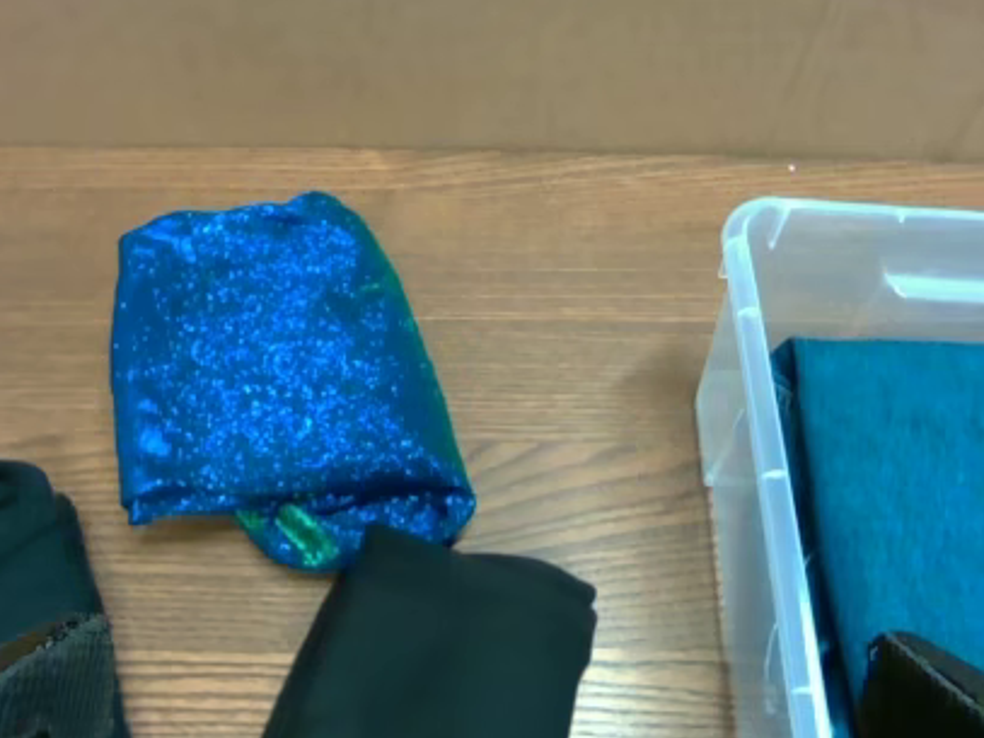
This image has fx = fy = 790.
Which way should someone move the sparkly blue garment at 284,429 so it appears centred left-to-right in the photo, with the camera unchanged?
right
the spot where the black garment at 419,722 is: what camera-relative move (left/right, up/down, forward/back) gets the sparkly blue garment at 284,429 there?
7.4 cm to the right, 11.8 cm down and 6.9 cm back
